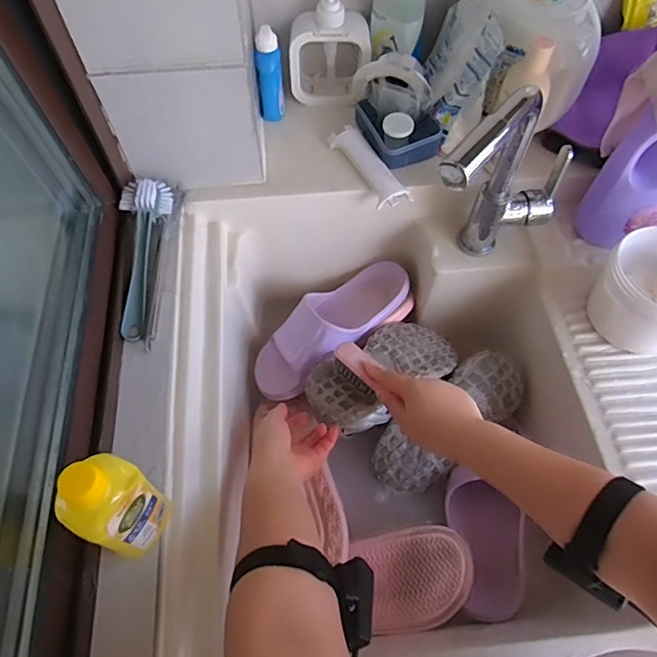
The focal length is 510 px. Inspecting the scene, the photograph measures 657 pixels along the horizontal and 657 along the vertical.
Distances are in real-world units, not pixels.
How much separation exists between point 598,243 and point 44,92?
2.154 ft

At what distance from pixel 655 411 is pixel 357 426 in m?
0.351

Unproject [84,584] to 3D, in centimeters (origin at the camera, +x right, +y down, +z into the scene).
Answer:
(-21.0, 22.0, 43.5)

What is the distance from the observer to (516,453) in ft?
1.508

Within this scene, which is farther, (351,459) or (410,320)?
(410,320)

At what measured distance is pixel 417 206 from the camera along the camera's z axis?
701 millimetres

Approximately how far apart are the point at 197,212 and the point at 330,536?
441 millimetres

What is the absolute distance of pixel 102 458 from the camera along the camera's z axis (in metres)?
0.369

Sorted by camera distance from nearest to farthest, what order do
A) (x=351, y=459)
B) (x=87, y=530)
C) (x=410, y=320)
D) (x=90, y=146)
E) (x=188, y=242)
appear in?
1. (x=87, y=530)
2. (x=90, y=146)
3. (x=188, y=242)
4. (x=351, y=459)
5. (x=410, y=320)

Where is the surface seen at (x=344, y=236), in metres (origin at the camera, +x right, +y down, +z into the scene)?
(0.023, -0.132, 0.730)

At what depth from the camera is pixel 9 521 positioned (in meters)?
0.416

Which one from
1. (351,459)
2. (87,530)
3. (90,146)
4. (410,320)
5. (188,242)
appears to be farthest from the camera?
(410,320)

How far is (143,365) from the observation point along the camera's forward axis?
54.9 cm

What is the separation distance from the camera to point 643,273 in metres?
0.654

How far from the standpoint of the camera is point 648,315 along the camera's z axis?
0.549 m

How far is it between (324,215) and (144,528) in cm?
44.6

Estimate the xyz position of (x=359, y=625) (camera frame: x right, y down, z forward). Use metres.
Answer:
(0.026, 0.245, 0.419)

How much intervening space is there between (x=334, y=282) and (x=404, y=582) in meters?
0.441

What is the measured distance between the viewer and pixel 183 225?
0.642 m

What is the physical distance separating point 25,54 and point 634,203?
65.6 centimetres

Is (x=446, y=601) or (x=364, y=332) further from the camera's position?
(x=364, y=332)

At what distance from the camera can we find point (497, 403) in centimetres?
69.2
